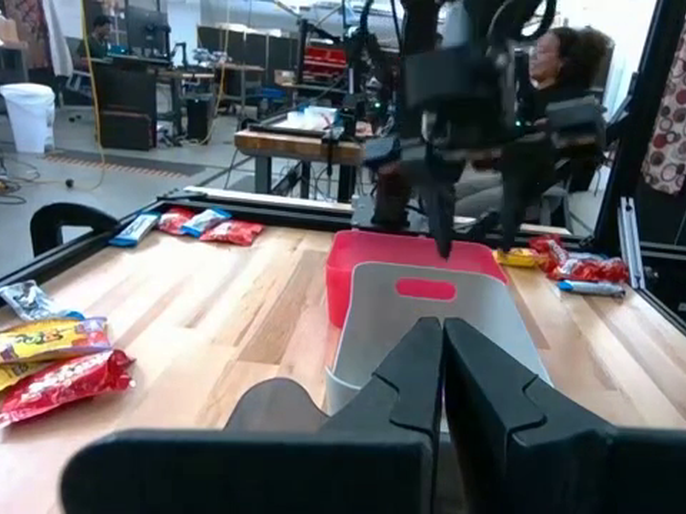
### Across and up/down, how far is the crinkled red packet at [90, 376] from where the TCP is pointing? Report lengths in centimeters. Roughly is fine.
left 24 cm, down 14 cm

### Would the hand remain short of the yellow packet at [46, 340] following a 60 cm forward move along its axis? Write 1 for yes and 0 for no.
0

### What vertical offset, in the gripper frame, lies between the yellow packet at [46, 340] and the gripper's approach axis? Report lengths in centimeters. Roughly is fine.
down 13 cm

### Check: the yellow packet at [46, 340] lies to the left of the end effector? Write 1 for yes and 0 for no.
1

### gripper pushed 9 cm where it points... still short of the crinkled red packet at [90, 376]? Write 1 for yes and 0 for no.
1

